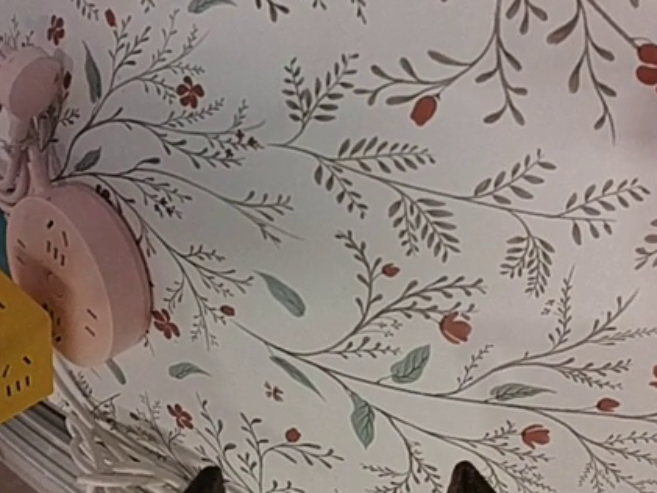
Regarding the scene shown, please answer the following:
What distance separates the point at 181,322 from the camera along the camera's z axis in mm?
263

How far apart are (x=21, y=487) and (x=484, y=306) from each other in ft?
1.987

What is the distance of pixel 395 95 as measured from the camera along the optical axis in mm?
174

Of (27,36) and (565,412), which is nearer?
(565,412)

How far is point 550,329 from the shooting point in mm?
175

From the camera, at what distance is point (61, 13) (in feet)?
0.778

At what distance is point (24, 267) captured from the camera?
271 mm

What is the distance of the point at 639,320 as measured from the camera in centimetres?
15.8

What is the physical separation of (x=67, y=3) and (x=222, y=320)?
18.1 centimetres

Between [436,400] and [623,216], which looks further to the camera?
[436,400]

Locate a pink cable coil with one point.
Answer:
(8, 102)

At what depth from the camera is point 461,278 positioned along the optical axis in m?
0.185

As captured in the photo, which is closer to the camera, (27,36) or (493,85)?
(493,85)

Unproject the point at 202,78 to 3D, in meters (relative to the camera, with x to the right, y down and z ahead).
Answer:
(-0.052, -0.069, 0.208)

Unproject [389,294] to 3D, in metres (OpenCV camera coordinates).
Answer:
(0.023, 0.018, 0.200)

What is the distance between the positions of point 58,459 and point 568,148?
478 mm

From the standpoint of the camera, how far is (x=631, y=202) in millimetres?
148

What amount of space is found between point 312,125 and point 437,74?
51mm
